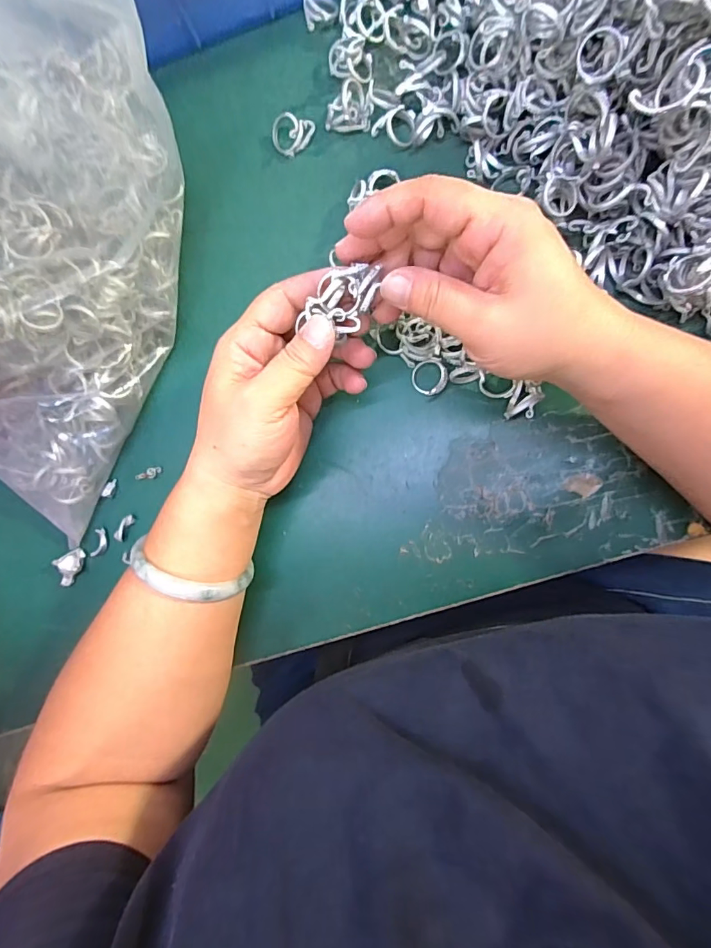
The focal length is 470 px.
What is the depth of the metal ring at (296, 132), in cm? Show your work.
Edges: (290, 112), (290, 158)
Real size ≈ 3.0 cm
Size in pixels = 158 − 112 = 46 px
Distance from the camera = focal length × real size / size in pixels = 470 × 3.0 / 46 = 30.7 cm
